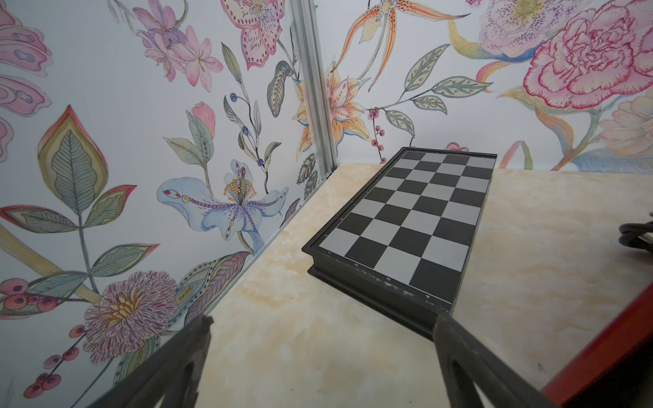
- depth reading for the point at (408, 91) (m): 0.445
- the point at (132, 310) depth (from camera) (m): 0.253
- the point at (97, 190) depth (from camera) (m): 0.220
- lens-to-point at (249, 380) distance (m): 0.203
